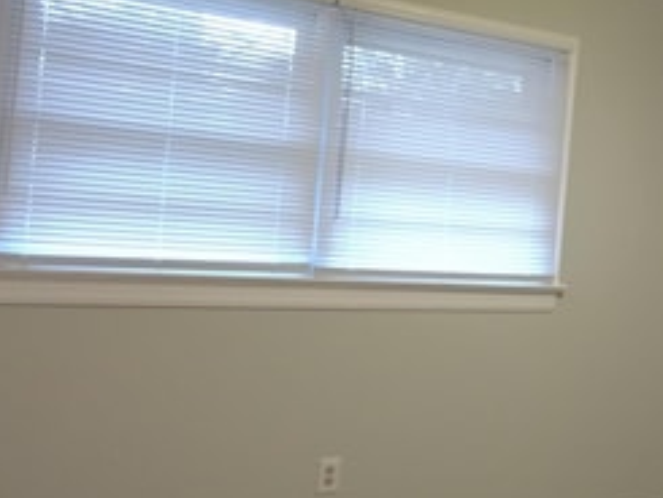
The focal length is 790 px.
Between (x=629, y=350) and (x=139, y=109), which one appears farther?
(x=629, y=350)

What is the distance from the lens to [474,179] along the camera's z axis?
3.04m

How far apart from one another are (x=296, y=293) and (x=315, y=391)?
0.36 meters

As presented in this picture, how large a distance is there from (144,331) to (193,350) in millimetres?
160

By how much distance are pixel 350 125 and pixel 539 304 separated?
103 centimetres

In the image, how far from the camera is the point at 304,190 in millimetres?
2872

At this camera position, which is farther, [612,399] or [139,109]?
[612,399]

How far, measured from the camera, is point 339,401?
293 centimetres

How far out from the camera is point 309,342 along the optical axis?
9.49ft

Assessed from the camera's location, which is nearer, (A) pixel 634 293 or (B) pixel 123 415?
(B) pixel 123 415

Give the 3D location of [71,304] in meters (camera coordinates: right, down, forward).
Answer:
(-0.75, 0.17, 2.69)

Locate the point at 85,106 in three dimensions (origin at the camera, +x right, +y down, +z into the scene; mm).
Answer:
(-706, -432, 2663)

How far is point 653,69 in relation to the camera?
320cm

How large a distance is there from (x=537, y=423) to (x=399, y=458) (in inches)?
23.2

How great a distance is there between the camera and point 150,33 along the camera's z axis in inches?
107

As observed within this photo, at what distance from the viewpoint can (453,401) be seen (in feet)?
9.99

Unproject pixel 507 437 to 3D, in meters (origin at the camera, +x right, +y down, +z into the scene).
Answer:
(0.70, 0.75, 3.11)

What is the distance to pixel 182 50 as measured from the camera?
2.73m

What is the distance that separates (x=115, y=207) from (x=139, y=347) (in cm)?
45

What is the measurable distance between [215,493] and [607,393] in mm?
1590

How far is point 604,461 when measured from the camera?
3.24 m
